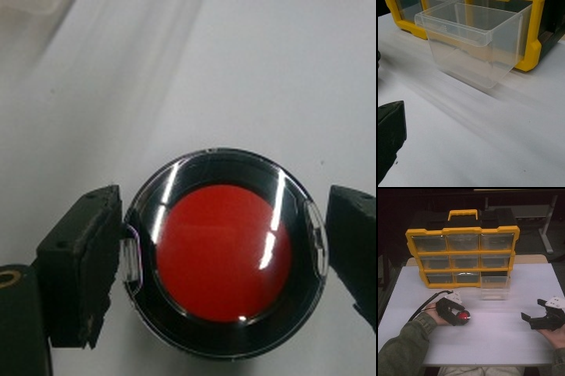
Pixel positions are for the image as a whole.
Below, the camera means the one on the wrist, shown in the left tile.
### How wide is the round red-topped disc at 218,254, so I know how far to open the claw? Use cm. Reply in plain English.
The round red-topped disc at 218,254 has a width of 3 cm.

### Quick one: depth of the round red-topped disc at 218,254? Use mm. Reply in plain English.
The round red-topped disc at 218,254 is at a depth of 87 mm.

